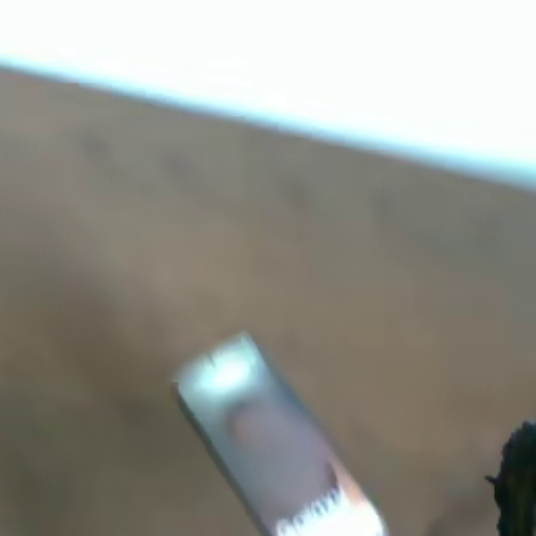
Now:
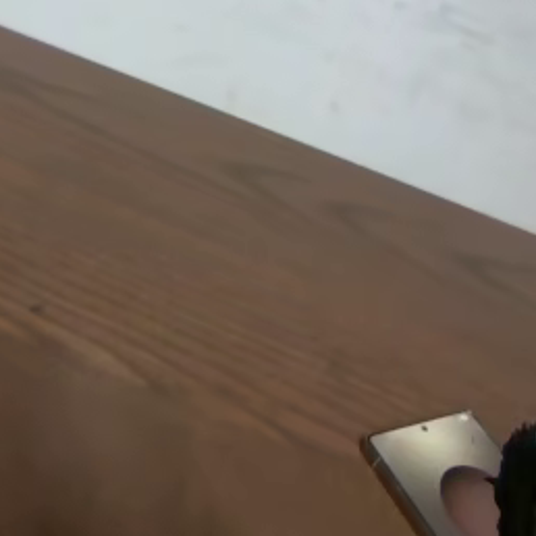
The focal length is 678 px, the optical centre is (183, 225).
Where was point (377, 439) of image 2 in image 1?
[178, 381]
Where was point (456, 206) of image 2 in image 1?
[278, 124]
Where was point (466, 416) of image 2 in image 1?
[243, 337]
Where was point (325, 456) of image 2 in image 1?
[141, 401]
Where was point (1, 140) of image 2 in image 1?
out of view
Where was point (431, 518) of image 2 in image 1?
[212, 431]
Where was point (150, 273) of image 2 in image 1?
[7, 278]
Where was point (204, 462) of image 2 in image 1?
[54, 429]
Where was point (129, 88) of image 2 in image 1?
out of view
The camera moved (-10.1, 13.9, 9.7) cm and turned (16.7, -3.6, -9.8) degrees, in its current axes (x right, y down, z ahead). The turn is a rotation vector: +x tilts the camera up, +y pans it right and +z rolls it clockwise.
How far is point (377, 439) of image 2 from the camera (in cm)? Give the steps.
Same point in image 1: (178, 381)
Lens distortion: small
Without the rotation = (178, 381) rotated by (-16.7, 3.6, 9.8) degrees = (175, 610)
Disparity in x = 175 - 377 = -202 px
Pixels from centre = 175 - 183 = -8 px
Depth = (focal length * move right - pixels from centre * move ahead) / disparity = (678 * (-10.1) - (-8) * 9.7) / (-202) = (-6847.8 - (-77.6)) / (-202) = -6770.2 / (-202) = 33.5 cm
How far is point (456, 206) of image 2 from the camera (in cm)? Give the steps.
Same point in image 1: (278, 124)
Lens distortion: small
Without the rotation = (278, 124) rotated by (-16.7, 3.6, 9.8) degrees = (321, 344)
Disparity in y = 344 - 206 = 138 px
Pixels from centre = 344 - 225 = 119 px
Depth = (focal length * move down - pixels from centre * move ahead) / disparity = (678 * 13.9 - 119 * 9.7) / 138 = (9424.2 - 1154.3) / 138 = 8269.9 / 138 = 59.9 cm
